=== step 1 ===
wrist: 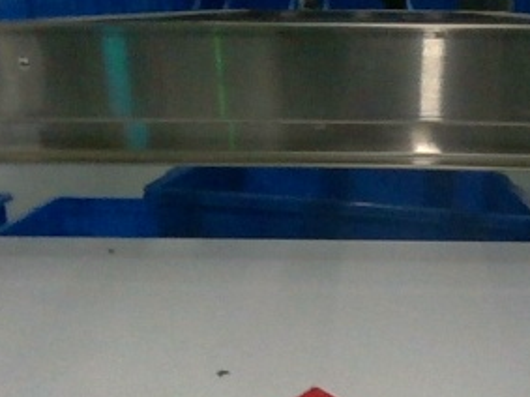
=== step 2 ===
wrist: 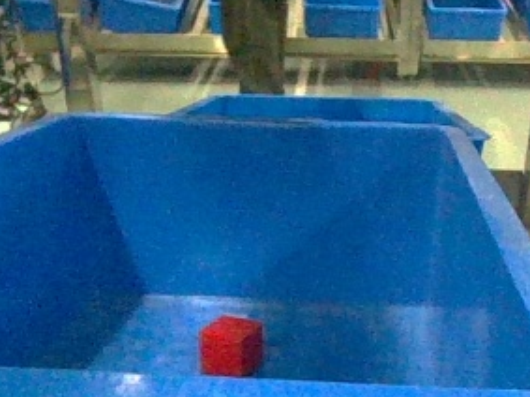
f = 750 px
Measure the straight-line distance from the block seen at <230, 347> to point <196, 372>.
I get 4.6cm.

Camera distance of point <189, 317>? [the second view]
Roughly 67.1cm.

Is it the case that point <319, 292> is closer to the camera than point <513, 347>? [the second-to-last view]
no

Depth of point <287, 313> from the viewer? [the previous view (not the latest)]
About 51.6cm.

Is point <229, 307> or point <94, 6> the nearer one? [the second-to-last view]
Point <229, 307> is closer to the camera.

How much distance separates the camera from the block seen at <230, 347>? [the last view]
54.8cm or so.

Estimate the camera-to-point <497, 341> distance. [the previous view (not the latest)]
The depth is 46.8cm.

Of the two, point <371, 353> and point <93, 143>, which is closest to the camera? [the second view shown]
Looks like point <371, 353>.

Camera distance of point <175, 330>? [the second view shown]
Close to 64.7cm.

